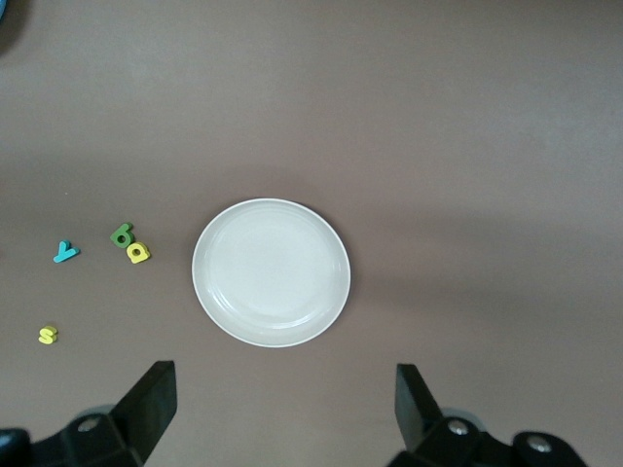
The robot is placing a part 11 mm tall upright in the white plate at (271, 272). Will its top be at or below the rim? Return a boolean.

true

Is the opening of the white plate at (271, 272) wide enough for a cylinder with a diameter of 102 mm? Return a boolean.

true

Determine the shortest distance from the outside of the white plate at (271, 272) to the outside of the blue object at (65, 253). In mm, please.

160

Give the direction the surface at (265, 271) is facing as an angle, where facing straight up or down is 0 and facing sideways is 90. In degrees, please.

1

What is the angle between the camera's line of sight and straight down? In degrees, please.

15

